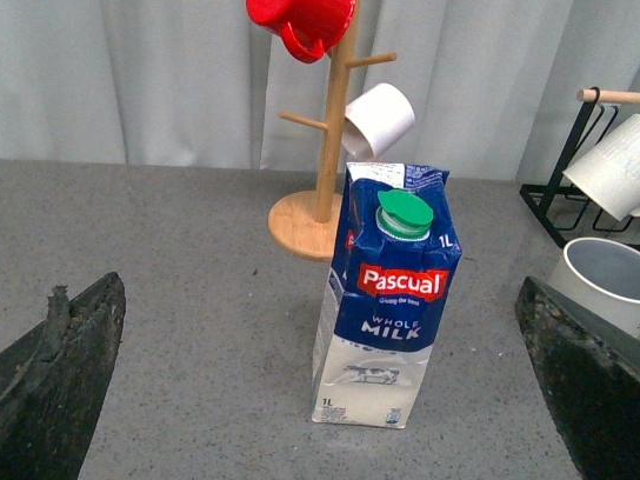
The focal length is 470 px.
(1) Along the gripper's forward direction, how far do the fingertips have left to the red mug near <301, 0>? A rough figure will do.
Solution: About 13 in along the axis.
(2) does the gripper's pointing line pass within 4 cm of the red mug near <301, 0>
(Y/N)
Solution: Y
